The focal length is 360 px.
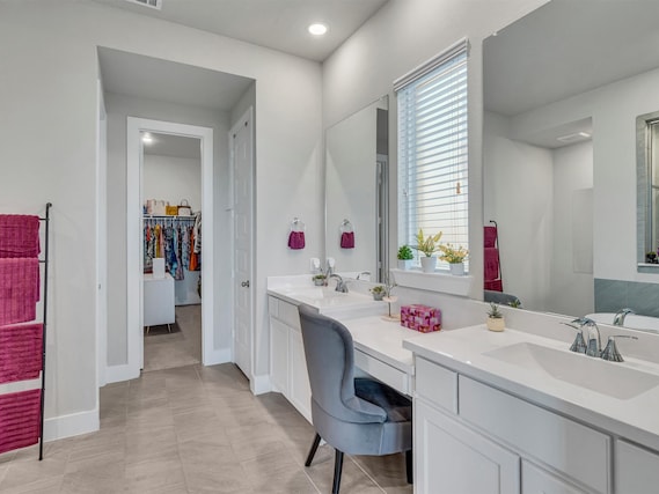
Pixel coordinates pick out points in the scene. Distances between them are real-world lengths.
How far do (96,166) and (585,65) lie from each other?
9.35 ft

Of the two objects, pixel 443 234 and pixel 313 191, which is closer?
pixel 443 234

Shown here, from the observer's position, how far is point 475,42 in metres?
1.89

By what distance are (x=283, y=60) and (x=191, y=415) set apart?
3055 mm

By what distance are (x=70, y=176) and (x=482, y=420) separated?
2761mm

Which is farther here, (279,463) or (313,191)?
(313,191)

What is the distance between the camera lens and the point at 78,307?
2.43 metres

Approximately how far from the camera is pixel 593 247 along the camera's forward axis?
1480 mm

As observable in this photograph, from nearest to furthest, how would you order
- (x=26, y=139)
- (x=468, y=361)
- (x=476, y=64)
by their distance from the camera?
(x=468, y=361) → (x=476, y=64) → (x=26, y=139)

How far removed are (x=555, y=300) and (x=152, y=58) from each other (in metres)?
3.10

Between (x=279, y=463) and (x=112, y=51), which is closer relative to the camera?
(x=279, y=463)

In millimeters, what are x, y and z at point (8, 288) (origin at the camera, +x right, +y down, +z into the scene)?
(-1891, 246, 2081)

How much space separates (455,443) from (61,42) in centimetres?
325

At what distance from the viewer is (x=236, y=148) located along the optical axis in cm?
367

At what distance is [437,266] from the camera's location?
7.08ft

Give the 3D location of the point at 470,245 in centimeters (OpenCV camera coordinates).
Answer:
(76, -1, 195)

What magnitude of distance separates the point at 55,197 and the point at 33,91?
2.24 feet

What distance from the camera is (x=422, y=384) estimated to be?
1.45 metres

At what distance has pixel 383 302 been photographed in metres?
2.50

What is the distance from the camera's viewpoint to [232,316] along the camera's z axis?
386 centimetres

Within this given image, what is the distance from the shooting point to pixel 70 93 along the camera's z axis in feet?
7.83

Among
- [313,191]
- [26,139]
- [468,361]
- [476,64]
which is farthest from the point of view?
[313,191]

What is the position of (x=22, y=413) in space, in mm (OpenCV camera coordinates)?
(-1868, 1015, 2150)
